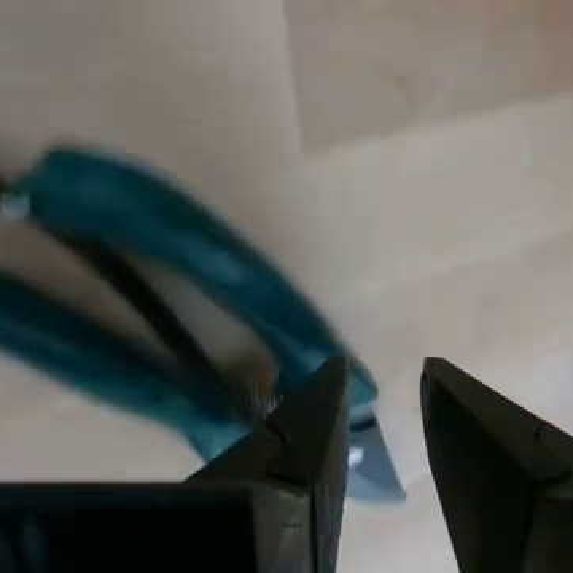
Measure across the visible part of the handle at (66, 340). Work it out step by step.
Actual size ≈ 1.4 cm
Edge pixels: (50, 374), (80, 314)
Apparent size = √((80 - 50)² + (374 - 314)²) = 67 px
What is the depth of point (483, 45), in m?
0.139
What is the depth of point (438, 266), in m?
0.171
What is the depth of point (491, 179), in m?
0.164
